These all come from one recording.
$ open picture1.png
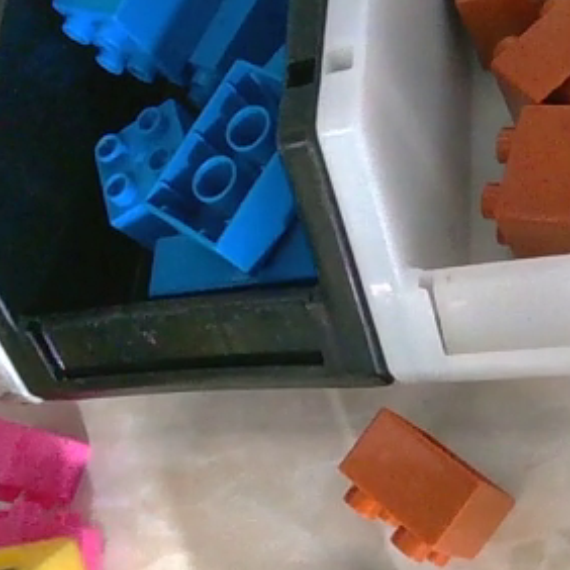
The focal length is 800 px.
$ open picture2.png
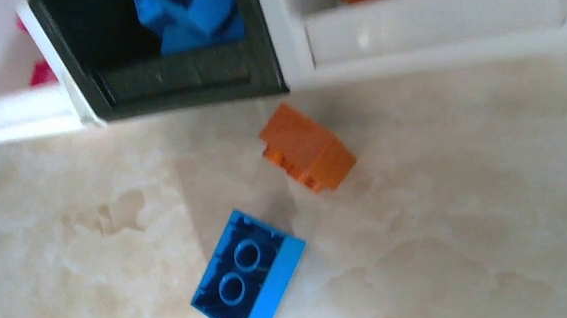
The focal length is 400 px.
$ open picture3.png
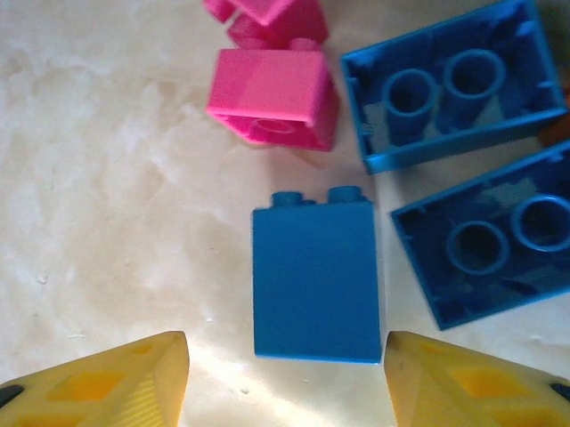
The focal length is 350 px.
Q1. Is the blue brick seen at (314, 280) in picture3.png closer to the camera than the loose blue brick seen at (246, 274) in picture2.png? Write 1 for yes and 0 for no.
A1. 1

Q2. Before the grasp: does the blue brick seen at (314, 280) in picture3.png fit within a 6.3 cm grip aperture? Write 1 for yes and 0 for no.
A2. 1

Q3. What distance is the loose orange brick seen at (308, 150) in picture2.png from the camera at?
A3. 16.1 cm

